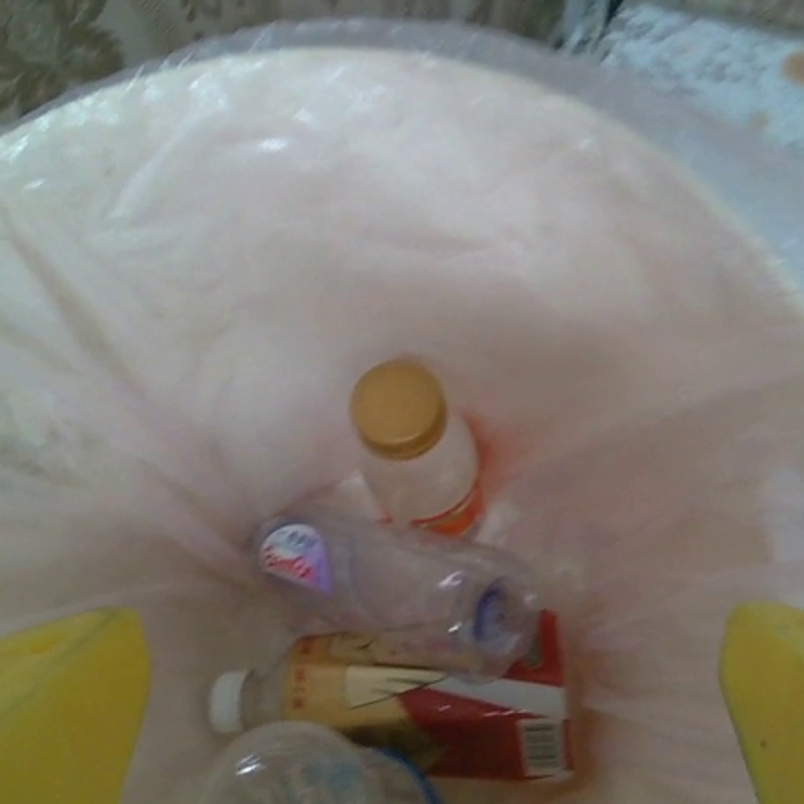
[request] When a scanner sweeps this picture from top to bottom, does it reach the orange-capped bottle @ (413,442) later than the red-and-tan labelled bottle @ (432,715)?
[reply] no
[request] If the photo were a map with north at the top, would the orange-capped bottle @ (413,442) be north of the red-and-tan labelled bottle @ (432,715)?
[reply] yes
